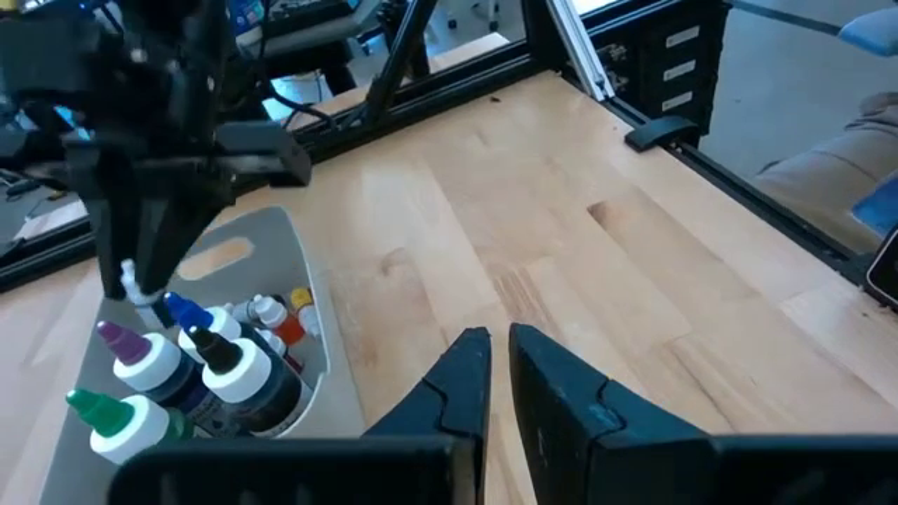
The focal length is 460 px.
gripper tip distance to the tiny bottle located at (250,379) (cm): 14.8
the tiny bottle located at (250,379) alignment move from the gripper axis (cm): 10.4 to the left; 6.9 down
